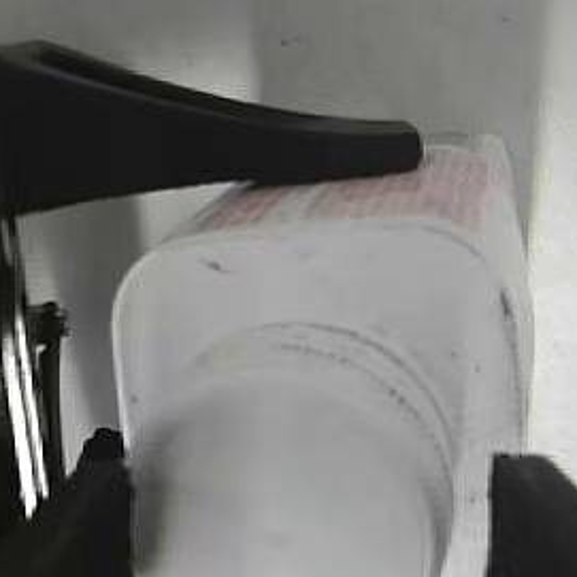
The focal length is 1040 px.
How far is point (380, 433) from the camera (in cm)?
11.1
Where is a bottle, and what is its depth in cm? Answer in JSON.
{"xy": [322, 345], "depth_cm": 12.1}
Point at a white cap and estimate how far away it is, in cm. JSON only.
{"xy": [294, 484], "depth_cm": 11.0}
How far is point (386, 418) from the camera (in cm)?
11.3
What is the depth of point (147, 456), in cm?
11.5
